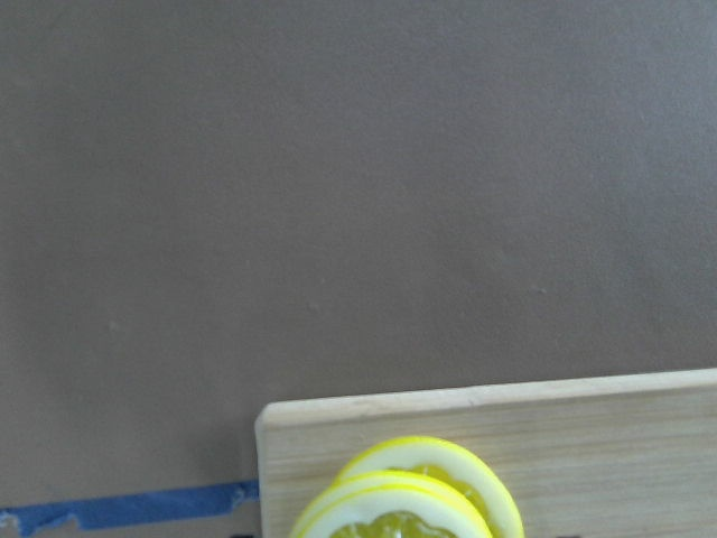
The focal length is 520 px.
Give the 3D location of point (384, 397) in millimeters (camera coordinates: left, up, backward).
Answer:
(-8, -41, -162)

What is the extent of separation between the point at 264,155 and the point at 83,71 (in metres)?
0.066

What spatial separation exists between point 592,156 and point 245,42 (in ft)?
0.402

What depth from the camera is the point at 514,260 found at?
0.569ft

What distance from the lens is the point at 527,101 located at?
17.5cm

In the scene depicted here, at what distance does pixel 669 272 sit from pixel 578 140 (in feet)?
0.178

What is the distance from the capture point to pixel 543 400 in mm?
154

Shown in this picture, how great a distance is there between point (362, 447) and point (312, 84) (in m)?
0.118

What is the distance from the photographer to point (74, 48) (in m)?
0.172

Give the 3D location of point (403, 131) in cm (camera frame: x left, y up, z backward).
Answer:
(-1.5, 4.5, -17.4)

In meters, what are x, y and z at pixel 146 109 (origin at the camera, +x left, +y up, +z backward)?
(0.071, 0.053, -0.172)

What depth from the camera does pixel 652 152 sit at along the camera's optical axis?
0.175m

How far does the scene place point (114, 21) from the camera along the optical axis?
17.3 cm

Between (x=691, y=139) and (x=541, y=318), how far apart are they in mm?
80

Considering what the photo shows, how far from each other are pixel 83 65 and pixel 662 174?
198 millimetres

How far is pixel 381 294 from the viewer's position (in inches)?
6.78

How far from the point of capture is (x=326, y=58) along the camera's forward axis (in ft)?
0.570

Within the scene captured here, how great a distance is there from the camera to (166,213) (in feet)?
0.562
